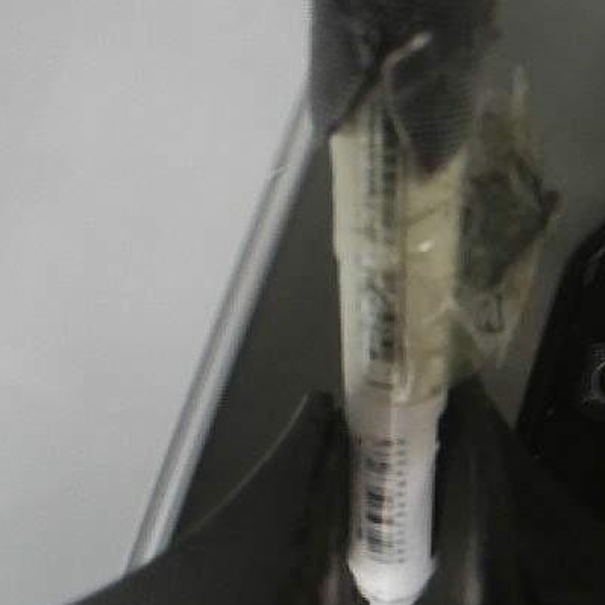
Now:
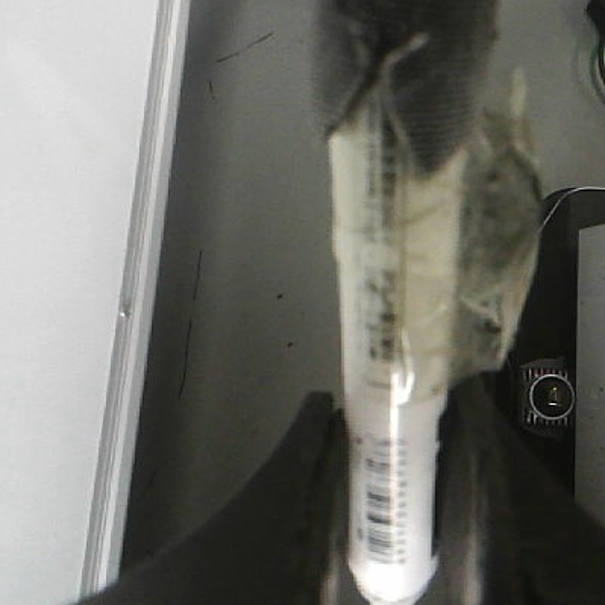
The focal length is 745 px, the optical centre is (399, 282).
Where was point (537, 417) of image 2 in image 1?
[597, 400]
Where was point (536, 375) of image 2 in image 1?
[603, 357]
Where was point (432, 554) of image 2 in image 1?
moved
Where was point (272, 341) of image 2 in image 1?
hidden
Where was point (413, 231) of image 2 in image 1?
moved
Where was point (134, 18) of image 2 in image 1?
out of view
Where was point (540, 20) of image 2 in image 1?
out of view
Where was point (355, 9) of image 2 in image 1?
moved
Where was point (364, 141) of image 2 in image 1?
moved
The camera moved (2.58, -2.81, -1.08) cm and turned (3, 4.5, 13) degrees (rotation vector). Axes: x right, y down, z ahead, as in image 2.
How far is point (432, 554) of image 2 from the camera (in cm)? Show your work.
In image 1: it moved, so can't triangulate
Estimated depth ≈ 11.3 cm
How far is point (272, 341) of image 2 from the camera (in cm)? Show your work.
In image 1: hidden, so can't triangulate
Estimated depth ≈ 95.3 cm
